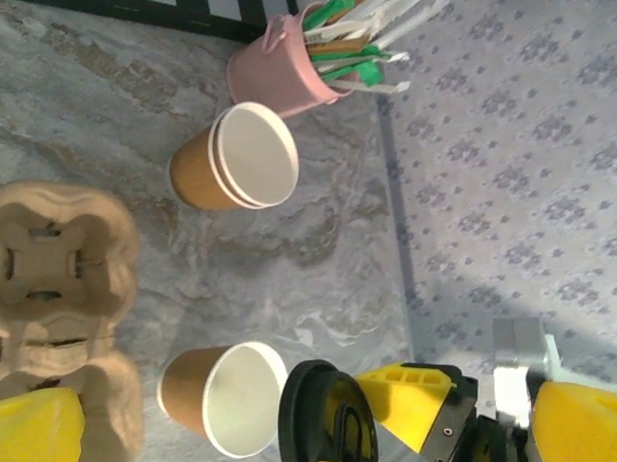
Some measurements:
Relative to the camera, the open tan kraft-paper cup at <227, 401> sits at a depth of 37.3 cm.
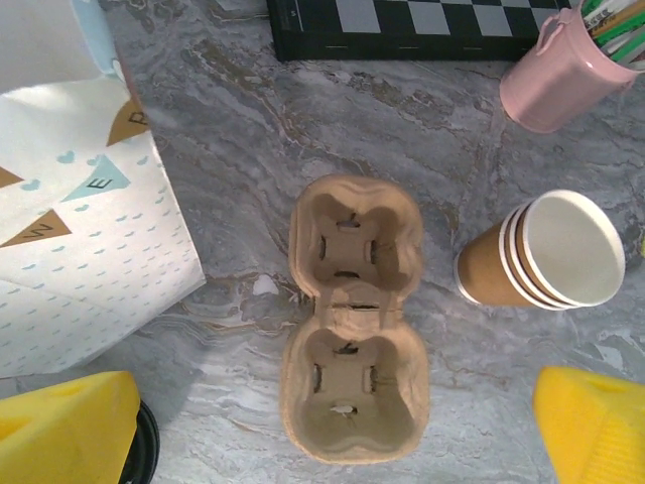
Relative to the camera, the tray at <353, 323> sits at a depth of 29.2 cm.
